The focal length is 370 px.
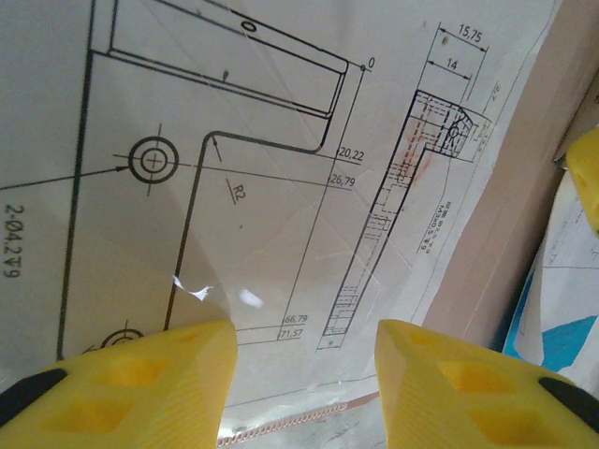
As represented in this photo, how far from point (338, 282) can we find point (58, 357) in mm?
68

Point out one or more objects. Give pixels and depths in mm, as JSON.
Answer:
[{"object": "folder", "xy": [510, 224], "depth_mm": 148}]

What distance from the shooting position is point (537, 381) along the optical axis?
62mm

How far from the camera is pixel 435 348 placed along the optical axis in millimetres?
74

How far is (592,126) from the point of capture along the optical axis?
0.455 feet

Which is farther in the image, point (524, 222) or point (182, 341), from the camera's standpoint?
point (524, 222)

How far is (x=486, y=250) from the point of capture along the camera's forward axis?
0.146 m

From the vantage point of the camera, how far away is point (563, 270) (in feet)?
0.625

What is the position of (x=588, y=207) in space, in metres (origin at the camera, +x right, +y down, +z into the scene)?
(0.111, -0.006, 0.138)

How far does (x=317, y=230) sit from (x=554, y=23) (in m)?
0.096

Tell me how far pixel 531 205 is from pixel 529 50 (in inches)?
2.68

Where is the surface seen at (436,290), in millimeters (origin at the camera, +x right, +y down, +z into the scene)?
(53, 26, 138)

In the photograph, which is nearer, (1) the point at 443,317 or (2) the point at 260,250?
(2) the point at 260,250

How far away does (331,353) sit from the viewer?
0.119m

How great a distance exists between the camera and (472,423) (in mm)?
52

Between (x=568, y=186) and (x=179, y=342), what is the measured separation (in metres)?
0.168

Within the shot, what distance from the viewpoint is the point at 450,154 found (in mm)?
108
